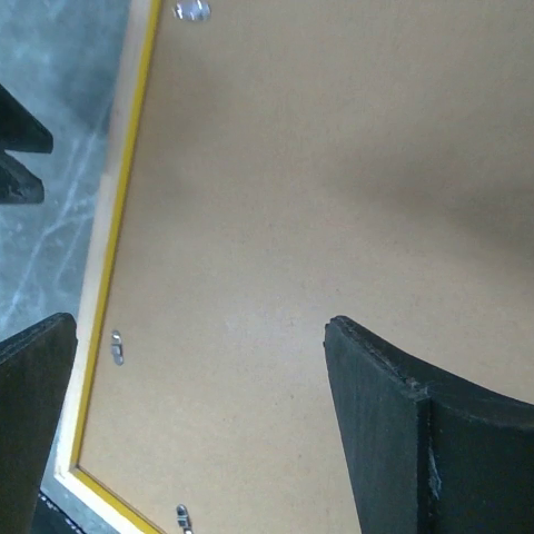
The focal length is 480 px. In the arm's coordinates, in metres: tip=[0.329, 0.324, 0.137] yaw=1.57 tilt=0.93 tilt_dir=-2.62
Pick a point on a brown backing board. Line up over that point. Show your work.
Brown backing board: at (405, 169)
Where the gripper would land: (334, 282)
Gap right in the image ≈ 0.032 m
Gap up in the image ≈ 0.055 m
Image right, in the arm's axes = (cos(yaw), sin(yaw)) = (cos(1.57), sin(1.57)) = (0.001, 1.000)
Image up, in the arm's axes = (-sin(yaw), cos(yaw)) = (-1.000, 0.001)
Move = gap right * image right + gap up * image up = 0.032 * (0.001, 1.000) + 0.055 * (-1.000, 0.001) = (-0.055, 0.032) m
New position = tip + move = (0.329, 0.324) + (-0.055, 0.032) = (0.274, 0.356) m
Distance to move = sqrt((-0.055)^2 + 0.032^2) = 0.064 m
Lined up to begin with (within 0.02 m)? 0.064 >= 0.02, so no
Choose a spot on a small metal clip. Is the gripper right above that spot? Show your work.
Small metal clip: at (117, 336)
Where the gripper would land: (334, 282)
Gap right in the image ≈ -0.147 m
Gap up in the image ≈ -0.046 m
Image right, in the arm's axes = (cos(yaw), sin(yaw)) = (cos(1.57), sin(1.57)) = (0.001, 1.000)
Image up, in the arm's axes = (-sin(yaw), cos(yaw)) = (-1.000, 0.001)
Move = gap right * image right + gap up * image up = -0.147 * (0.001, 1.000) + (-0.046) * (-1.000, 0.001) = (0.046, -0.147) m
New position = tip + move = (0.329, 0.324) + (0.046, -0.147) = (0.375, 0.177) m
Distance to move = sqrt(0.046^2 + (-0.147)^2) = 0.154 m
Lined up (within 0.02 m)? 0.154 >= 0.02, so no
